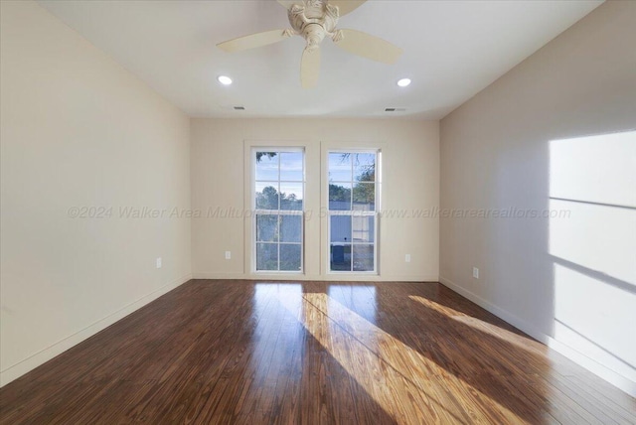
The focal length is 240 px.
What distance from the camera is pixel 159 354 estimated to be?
1.87 meters

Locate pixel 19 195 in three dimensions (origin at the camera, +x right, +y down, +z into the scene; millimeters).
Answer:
(-1968, -115, 1594)

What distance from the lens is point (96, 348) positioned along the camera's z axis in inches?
76.8

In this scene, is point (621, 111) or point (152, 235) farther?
point (152, 235)

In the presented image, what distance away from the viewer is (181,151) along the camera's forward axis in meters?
3.51

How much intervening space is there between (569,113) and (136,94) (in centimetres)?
401

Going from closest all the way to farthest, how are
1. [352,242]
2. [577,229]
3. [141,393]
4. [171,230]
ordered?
[141,393] → [577,229] → [171,230] → [352,242]

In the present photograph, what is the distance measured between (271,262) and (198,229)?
4.10 ft

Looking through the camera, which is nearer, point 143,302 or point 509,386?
point 509,386

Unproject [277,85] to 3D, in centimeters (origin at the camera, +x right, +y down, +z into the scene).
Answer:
(-45, -142, 270)

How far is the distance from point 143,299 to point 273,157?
2525 millimetres

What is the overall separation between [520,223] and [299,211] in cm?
271

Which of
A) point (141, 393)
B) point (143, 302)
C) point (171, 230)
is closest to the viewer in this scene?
point (141, 393)

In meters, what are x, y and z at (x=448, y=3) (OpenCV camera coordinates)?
(0.88, -1.40, 1.62)

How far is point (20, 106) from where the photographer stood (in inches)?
63.0

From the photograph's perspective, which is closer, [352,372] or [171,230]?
[352,372]

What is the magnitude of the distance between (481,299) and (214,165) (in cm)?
403

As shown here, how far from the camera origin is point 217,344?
6.59 feet

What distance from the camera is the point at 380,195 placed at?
3.80 m

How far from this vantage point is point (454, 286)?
3.35 m

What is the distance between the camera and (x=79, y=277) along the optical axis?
2.01m

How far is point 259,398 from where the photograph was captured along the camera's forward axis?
1446 millimetres

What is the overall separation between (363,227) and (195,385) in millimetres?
2912
